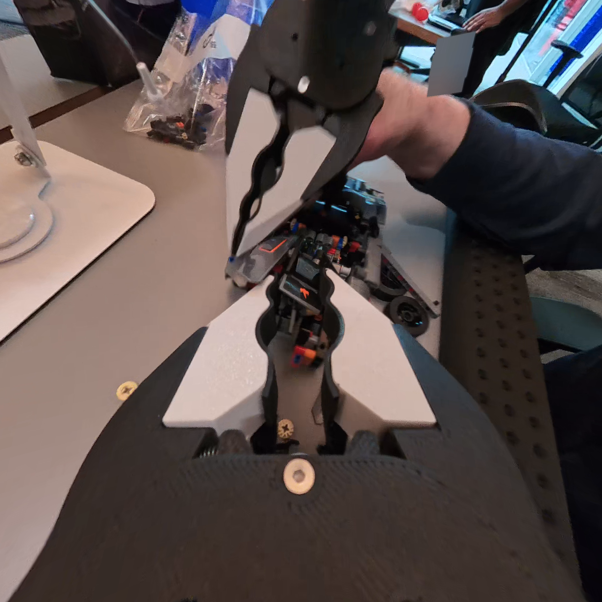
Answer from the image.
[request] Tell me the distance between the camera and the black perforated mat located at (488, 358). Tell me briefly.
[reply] Maybe 23.1 cm.
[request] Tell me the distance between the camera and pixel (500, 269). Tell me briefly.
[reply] Maybe 29.8 cm.
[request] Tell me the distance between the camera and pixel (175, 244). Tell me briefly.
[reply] Maybe 24.8 cm.
